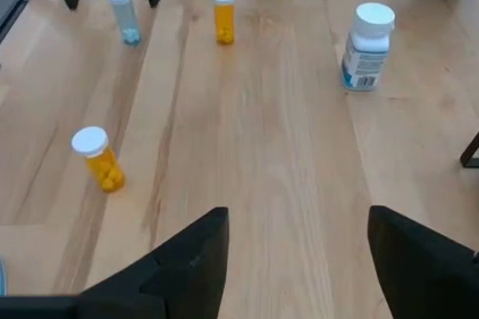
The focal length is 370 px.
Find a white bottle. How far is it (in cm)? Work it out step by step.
Location: (368, 40)
Edges: (357, 90), (377, 4)
Size in the image = sqrt((377 - 357)^2 + (90 - 4)^2) = 88 px
Real size: about 9.0 cm
Depth = focal length * real size / size in the image = 370 * 9.0 / 88 = 37.8 cm
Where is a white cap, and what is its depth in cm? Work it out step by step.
Location: (91, 142)
Edges: (79, 152), (102, 129)
Size in the image = sqrt((102 - 79)^2 + (152 - 129)^2) = 33 px
Real size: about 2.5 cm
Depth = focal length * real size / size in the image = 370 * 2.5 / 33 = 28.0 cm
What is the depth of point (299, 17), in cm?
50.4
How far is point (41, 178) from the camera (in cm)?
33.3
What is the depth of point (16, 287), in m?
0.28
